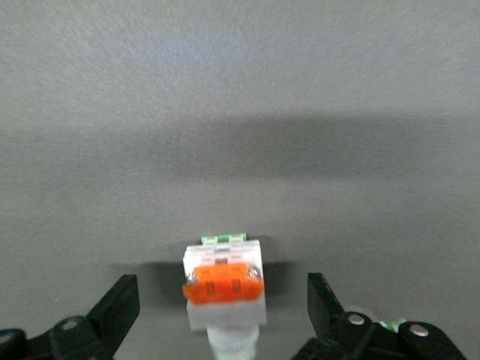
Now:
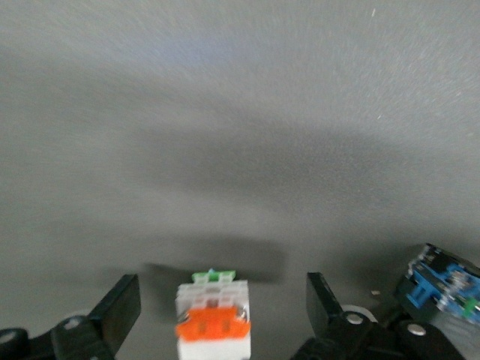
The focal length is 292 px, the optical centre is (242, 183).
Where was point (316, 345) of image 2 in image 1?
on the gripper
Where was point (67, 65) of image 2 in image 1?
[235, 184]
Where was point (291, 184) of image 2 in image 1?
[445, 229]
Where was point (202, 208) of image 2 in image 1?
[365, 270]
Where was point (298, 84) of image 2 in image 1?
[439, 142]
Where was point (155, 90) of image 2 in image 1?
[311, 183]
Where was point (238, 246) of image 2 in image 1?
[403, 294]
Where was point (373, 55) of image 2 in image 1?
out of view
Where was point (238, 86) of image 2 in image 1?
[384, 160]
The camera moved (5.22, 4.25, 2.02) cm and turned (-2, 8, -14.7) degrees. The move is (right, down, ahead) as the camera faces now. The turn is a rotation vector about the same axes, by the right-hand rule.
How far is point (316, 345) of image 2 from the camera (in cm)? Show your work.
Same point in image 1: it moves with the camera, so can't triangulate
Estimated depth ≈ 8.6 cm
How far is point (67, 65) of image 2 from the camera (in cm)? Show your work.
Same point in image 1: (235, 184)
Lens distortion: small
With the camera's turn undone = (235, 184) rotated by (2, -8, 14.7) degrees = (196, 167)
Parallax in x = 196 - 67 = 129 px
Pixels from centre = 196 - 242 = -46 px
Depth = (focal length * move right - pixels from centre * move ahead) / parallax = (292 * 5.22 - (-46) * 2.02) / 129 = (1524.24 - (-92.92)) / 129 = 1617.16 / 129 = 12.5 cm
